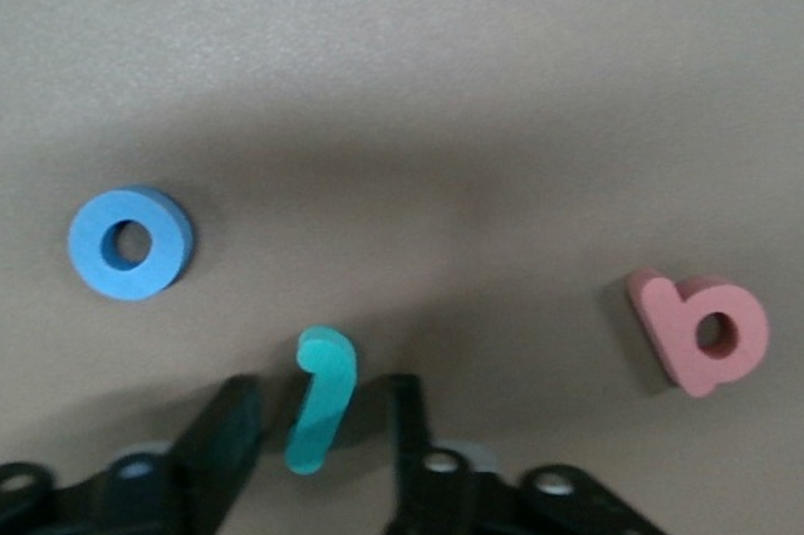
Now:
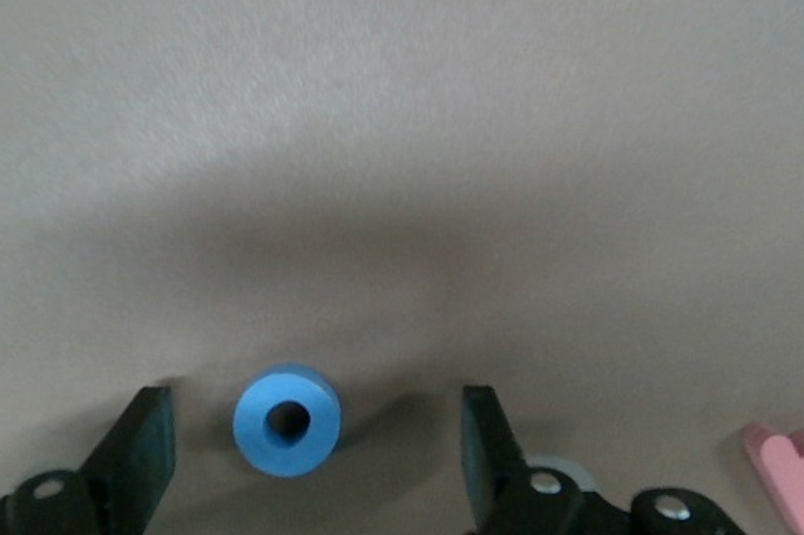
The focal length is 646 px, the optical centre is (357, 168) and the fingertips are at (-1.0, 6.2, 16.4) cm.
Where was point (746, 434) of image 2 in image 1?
[631, 278]
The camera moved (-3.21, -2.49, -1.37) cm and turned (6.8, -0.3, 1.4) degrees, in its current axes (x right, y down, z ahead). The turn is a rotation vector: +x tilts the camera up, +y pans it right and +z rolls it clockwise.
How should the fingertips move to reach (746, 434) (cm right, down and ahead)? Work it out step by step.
Same point in image 1: (631, 278)
Lens distortion: small
Corrected for the turn = (631, 278) rotated by (-6.8, 0.3, -1.4) degrees = (646, 352)
Shift in x = 646 - 746 = -100 px
Pixels from centre = 646 - 357 = 289 px
Depth = (focal length * move right - pixels from centre * move ahead) / shift = (646 * (-3.21) - 289 * (-1.37)) / (-100) = (-2073.66 - (-395.93)) / (-100) = -1677.73 / (-100) = 16.8 cm
Right of the camera ≈ 10.3 cm
Down from the camera ≈ 7.0 cm
From the fingertips = (right, down, depth) - fingertips = (10.3, 7.0, 16.8) - (-1.0, 6.2, 16.4) = (11.3, 0.8, 0.4) cm
Would closing now pinch that exact spot? no
